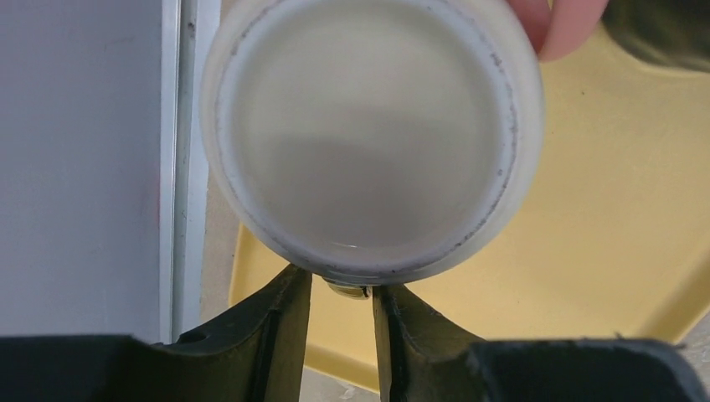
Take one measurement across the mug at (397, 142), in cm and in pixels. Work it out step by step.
Real span ~ 8.3 cm
Opposite edges: (203, 142), (542, 142)
Span in the image = 542 - 203 = 339 px
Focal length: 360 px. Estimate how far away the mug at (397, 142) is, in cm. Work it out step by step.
Distance = focal length * real span / span in the image = 360 * 8.3 / 339 = 8.8 cm
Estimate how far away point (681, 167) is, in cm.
14.9
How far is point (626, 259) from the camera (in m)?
0.169
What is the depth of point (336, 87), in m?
0.086
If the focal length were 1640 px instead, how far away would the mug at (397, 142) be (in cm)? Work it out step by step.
Distance = focal length * real span / span in the image = 1640 * 8.3 / 339 = 40.2 cm
